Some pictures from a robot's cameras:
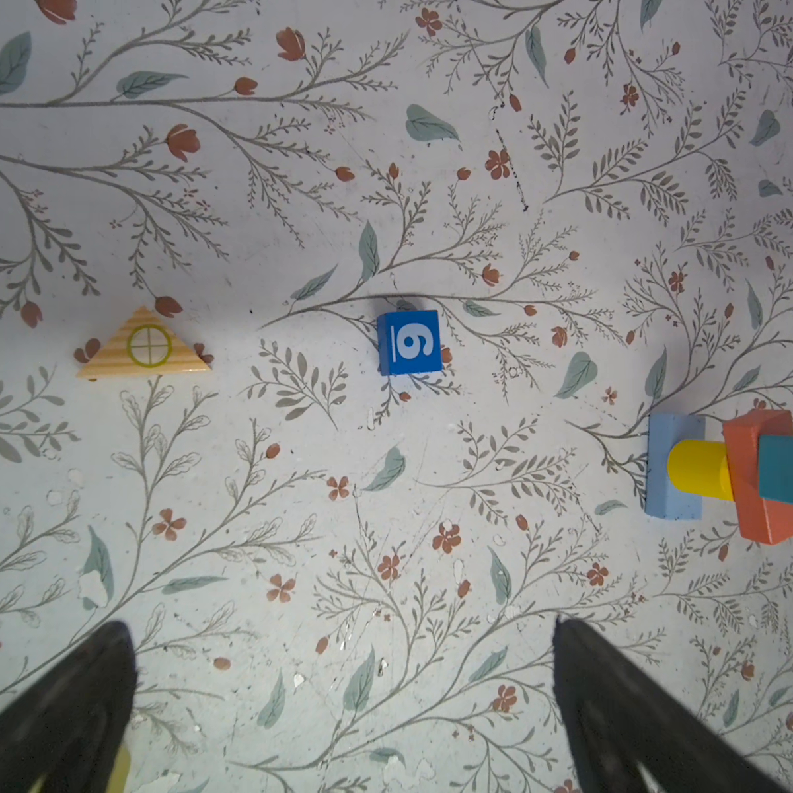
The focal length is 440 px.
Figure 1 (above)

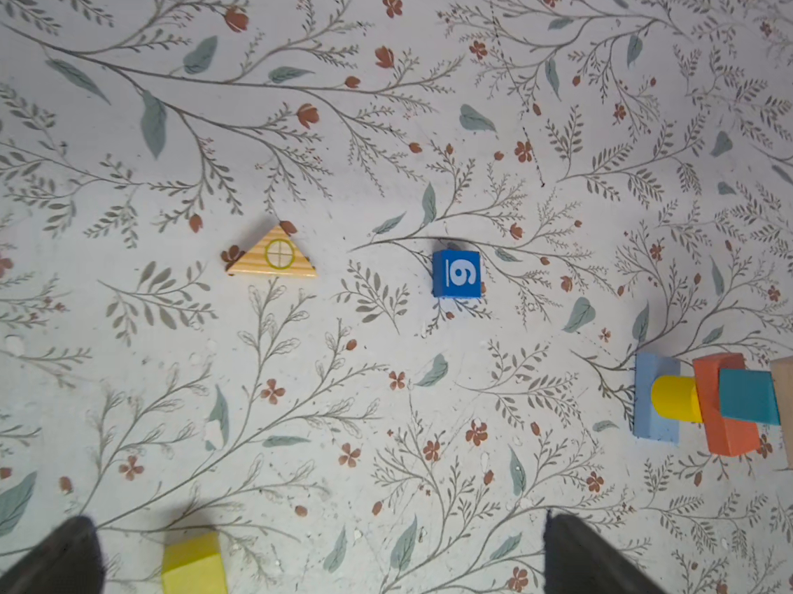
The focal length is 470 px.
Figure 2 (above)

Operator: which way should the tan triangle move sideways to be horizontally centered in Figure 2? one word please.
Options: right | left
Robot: right
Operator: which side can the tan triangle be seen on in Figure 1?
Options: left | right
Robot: left
